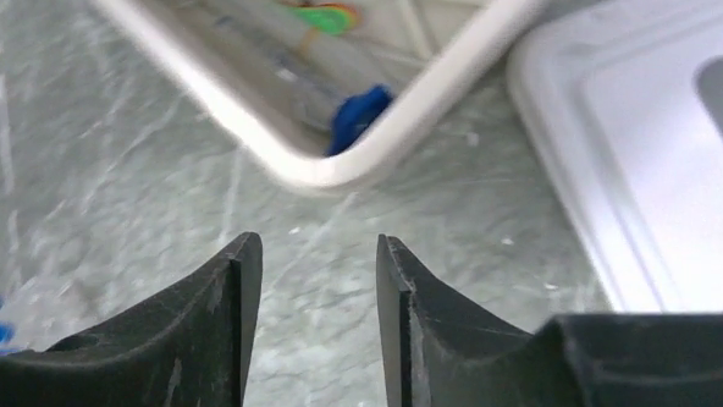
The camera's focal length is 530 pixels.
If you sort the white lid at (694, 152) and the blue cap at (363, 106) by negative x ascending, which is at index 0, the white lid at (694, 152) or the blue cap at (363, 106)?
the white lid
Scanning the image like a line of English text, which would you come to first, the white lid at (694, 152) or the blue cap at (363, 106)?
the blue cap
